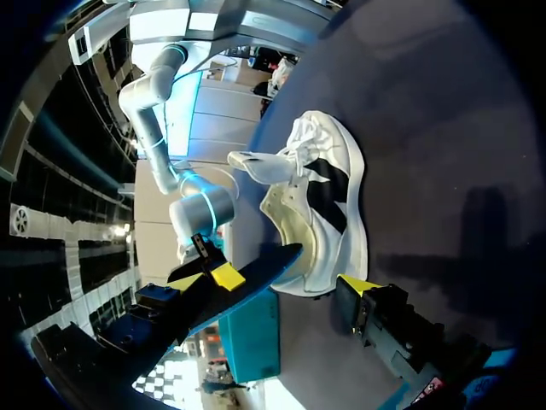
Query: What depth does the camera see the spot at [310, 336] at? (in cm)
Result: ~29.7 cm
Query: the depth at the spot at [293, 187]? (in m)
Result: ~0.206 m
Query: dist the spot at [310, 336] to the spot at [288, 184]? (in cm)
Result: ~31.1 cm
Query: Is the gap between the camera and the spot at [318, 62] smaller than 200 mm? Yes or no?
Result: no
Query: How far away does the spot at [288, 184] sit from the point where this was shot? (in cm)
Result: ~21.0 cm
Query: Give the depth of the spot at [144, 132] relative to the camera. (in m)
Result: ~0.447 m
